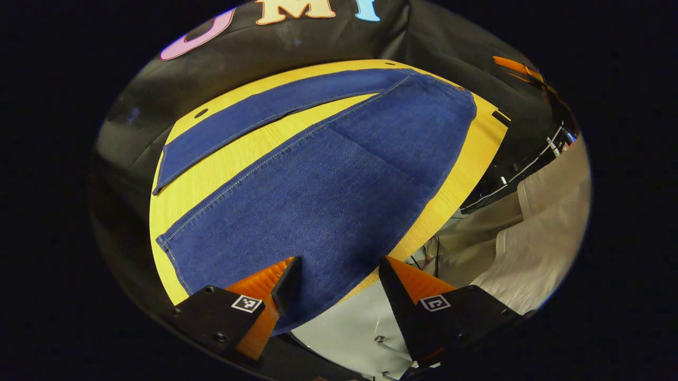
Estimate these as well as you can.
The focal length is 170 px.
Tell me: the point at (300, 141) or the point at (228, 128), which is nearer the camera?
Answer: The point at (300, 141).
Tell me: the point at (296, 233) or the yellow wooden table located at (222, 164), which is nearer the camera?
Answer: The point at (296, 233).
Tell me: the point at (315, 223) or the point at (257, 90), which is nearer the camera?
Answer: The point at (315, 223).
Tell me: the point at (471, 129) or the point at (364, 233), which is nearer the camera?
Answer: The point at (364, 233).
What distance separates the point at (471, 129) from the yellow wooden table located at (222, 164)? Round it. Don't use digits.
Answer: Nineteen inches.
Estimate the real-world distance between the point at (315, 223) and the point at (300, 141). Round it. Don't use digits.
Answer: Five inches.
